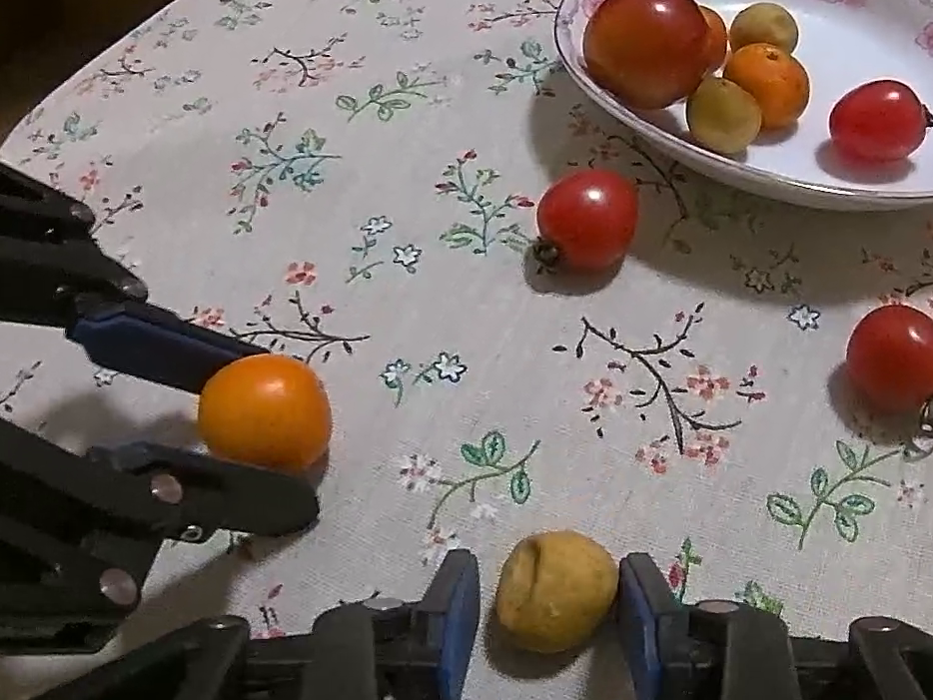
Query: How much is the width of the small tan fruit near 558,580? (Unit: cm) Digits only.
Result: 2.2
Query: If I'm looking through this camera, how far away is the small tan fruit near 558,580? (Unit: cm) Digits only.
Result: 13.9
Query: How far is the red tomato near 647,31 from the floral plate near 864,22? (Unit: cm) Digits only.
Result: 14.0
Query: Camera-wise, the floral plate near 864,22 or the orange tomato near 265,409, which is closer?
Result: orange tomato
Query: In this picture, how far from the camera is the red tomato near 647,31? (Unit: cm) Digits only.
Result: 21.3
